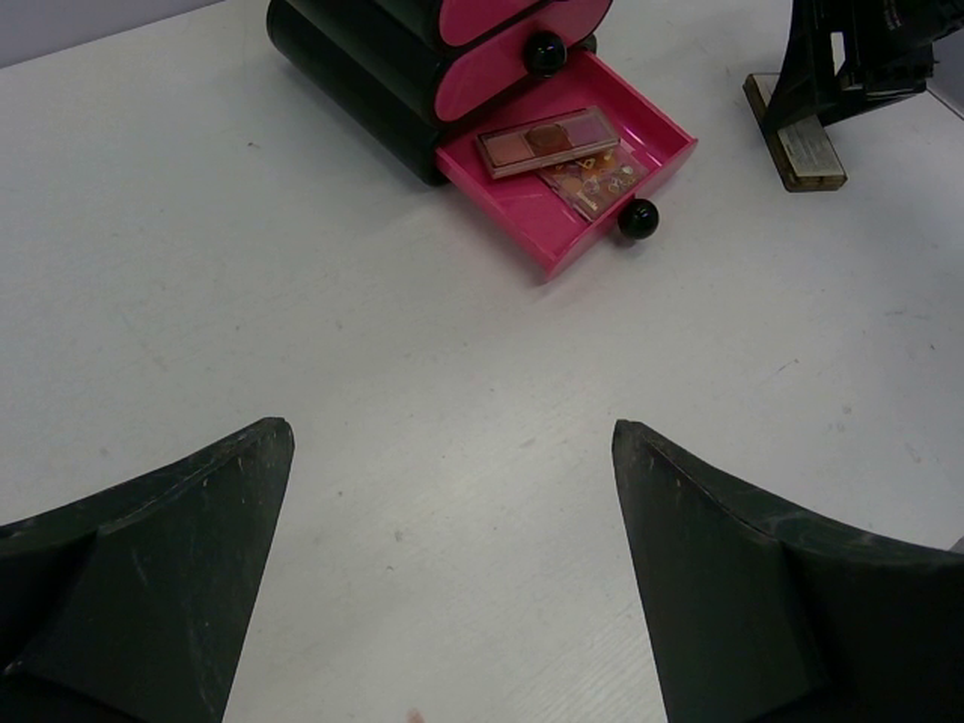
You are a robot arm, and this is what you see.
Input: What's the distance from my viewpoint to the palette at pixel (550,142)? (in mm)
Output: 458 millimetres from the camera.
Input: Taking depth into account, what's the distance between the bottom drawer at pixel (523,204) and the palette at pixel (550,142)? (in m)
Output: Around 0.052 metres.
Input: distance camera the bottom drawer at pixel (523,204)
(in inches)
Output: The bottom drawer at pixel (523,204) sits about 18.2 inches away.
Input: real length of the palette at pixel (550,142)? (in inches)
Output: Best guess, 4.2 inches.
